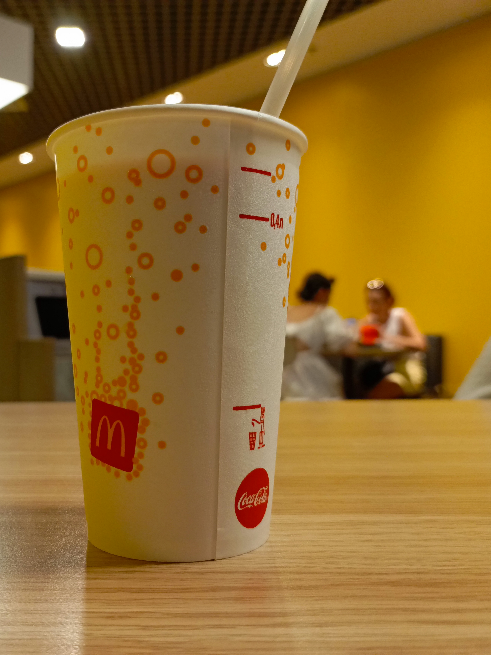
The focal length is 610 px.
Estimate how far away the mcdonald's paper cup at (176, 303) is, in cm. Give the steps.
Opposite edges: (182, 103), (182, 560)
Actual span ~ 16.0 cm
Span in pixels = 560 - 103 = 457 px
Distance from the camera = focal length * actual span / span in pixels = 610 * 16.0 / 457 = 21.4 cm
